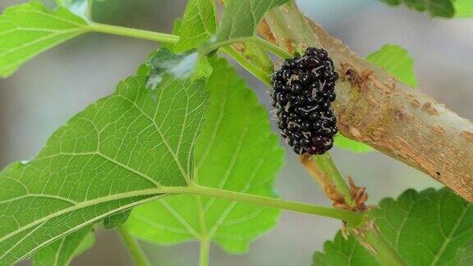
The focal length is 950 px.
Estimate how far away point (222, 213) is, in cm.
27.7
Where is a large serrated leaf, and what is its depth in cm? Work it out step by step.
Location: (221, 167)
Opposite edges: (190, 240), (254, 94)
Span in pixels = sqrt((254 - 190)^2 + (240 - 94)^2) = 159 px
Actual span ≈ 4.4 cm
Distance = focal length * actual span / span in pixels = 950 * 4.4 / 159 = 26.3 cm
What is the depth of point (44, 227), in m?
0.21
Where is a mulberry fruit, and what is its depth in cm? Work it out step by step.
Location: (305, 102)
Opposite edges: (305, 50), (308, 153)
Span in pixels = sqrt((308 - 305)^2 + (153 - 50)^2) = 103 px
Actual span ≈ 2.2 cm
Distance = focal length * actual span / span in pixels = 950 * 2.2 / 103 = 20.3 cm
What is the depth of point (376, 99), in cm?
21.1
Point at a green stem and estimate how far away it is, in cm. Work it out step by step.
Location: (277, 203)
Opposite edges: (182, 188), (361, 217)
Span in pixels = sqrt((361 - 182)^2 + (217 - 188)^2) = 181 px
Actual span ≈ 4.3 cm
Distance = focal length * actual span / span in pixels = 950 * 4.3 / 181 = 22.6 cm
